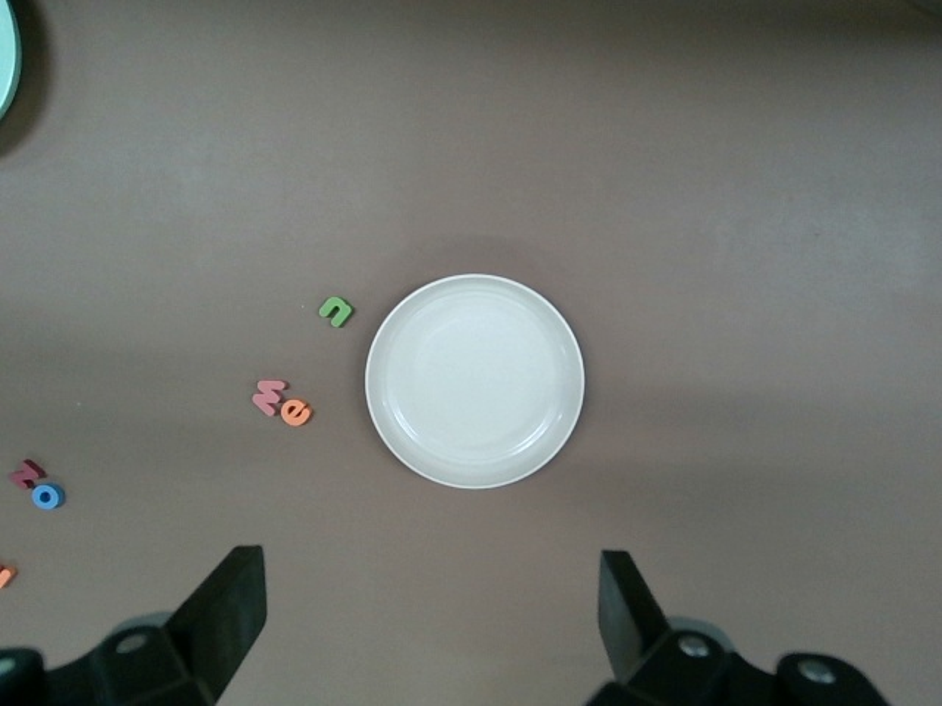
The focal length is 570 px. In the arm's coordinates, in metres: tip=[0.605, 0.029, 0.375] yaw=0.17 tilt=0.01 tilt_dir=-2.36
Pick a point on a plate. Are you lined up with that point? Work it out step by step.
Plate: at (476, 374)
Spot straight below the gripper: (461, 371)
Error right in the image ≈ 0.014 m
Error up in the image ≈ -0.003 m
Image right, in the arm's axes = (cos(yaw), sin(yaw)) = (cos(0.17), sin(0.17)) = (0.986, 0.169)
Image up, in the arm's axes = (-sin(yaw), cos(yaw)) = (-0.169, 0.986)
Move = error right × image right + error up × image up = 0.014 × (0.986, 0.169) + (-0.003) × (-0.169, 0.986) = (0.014, -0.001) m
Target = tip + move = (0.605, 0.029) + (0.014, -0.001) = (0.619, 0.028) m
Distance to move = √(0.014² + (-0.001)²) = 0.014 m
Lined up (within 0.02 m)? 0.014 < 0.02, so yes
